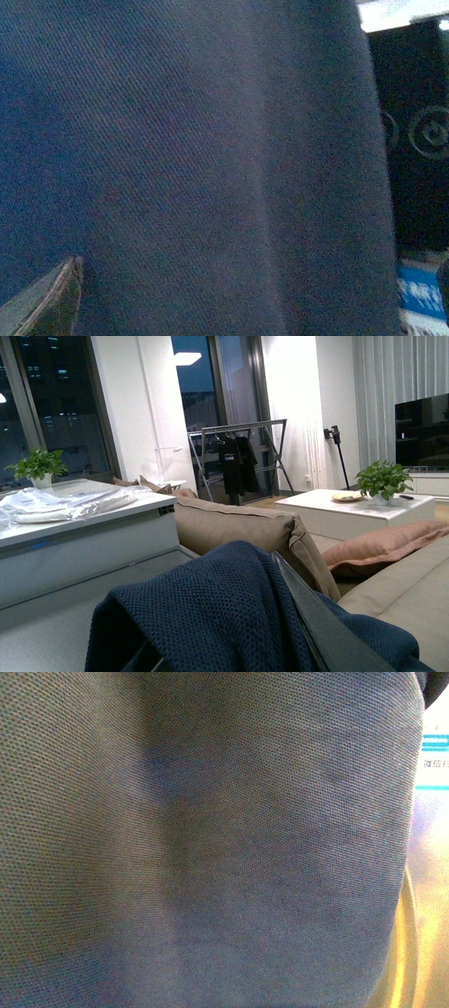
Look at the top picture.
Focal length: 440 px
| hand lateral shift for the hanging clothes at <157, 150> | Left 2.1 cm. |
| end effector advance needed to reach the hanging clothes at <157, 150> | 1.5 cm. |
